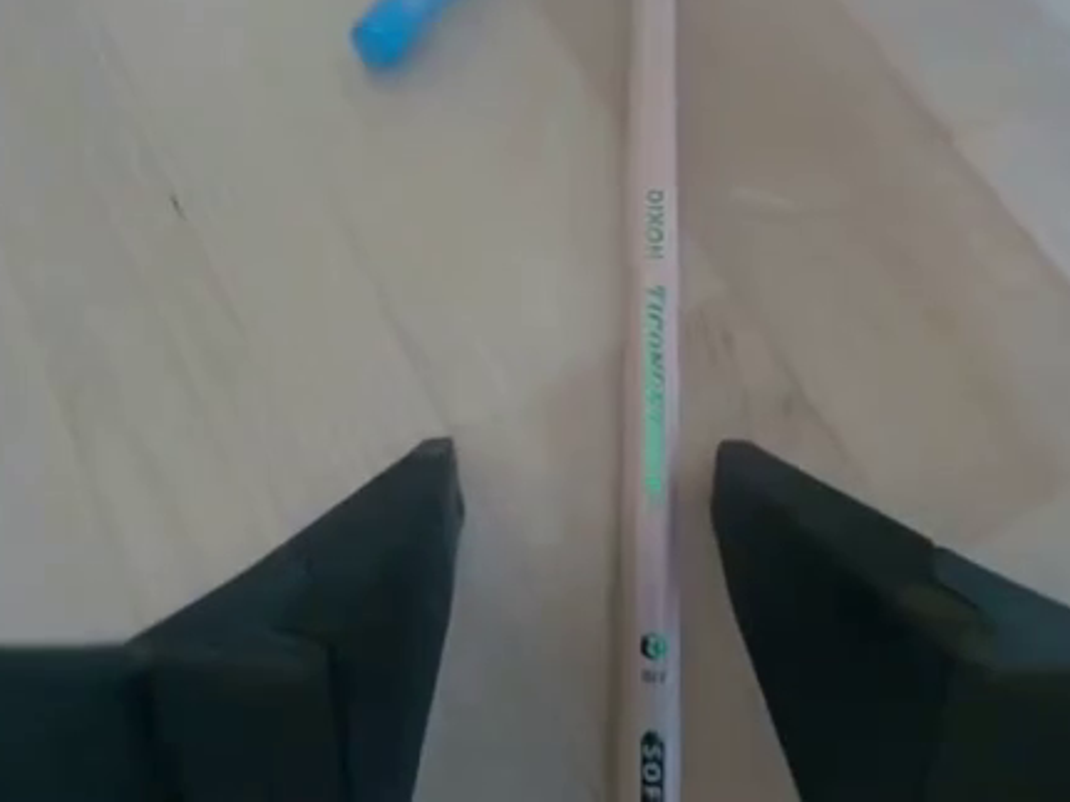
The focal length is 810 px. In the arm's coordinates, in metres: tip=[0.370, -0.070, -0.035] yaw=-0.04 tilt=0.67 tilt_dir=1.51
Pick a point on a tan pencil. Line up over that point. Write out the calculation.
Tan pencil: at (651, 644)
Going straight down, the gripper lands at: (597, 493)
Offset right in the picture ≈ 0.003 m
Offset up in the picture ≈ -0.019 m
Picture right, in the arm's axes = (cos(yaw), sin(yaw)) = (cos(-0.04), sin(-0.04)) = (0.999, -0.040)
Picture up, in the arm's axes = (-sin(yaw), cos(yaw)) = (0.040, 0.999)
Move = offset right · picture right + offset up · picture up = 0.003 · (0.999, -0.040) + (-0.019) · (0.040, 0.999) = (0.002, -0.019) m
Target = tip + move = (0.370, -0.070) + (0.002, -0.019) = (0.372, -0.089) m
Distance to move = √(0.002² + (-0.019)²) = 0.019 m
Lined up already (within 0.02 m)? 0.019 < 0.02, so yes
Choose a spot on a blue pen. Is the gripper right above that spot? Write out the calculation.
Blue pen: at (386, 33)
Going straight down, the gripper lands at: (597, 493)
Offset right in the picture ≈ -0.028 m
Offset up in the picture ≈ 0.052 m
Picture right, in the arm's axes = (cos(yaw), sin(yaw)) = (cos(-0.04), sin(-0.04)) = (0.999, -0.040)
Picture up, in the arm's axes = (-sin(yaw), cos(yaw)) = (0.040, 0.999)
Move = offset right · picture right + offset up · picture up = -0.028 · (0.999, -0.040) + 0.052 · (0.040, 0.999) = (-0.026, 0.053) m
Target = tip + move = (0.370, -0.070) + (-0.026, 0.053) = (0.344, -0.017) m
Distance to move = √((-0.026)² + 0.053²) = 0.059 m
Lined up (within 0.02 m)? 0.059 ≥ 0.02, so no
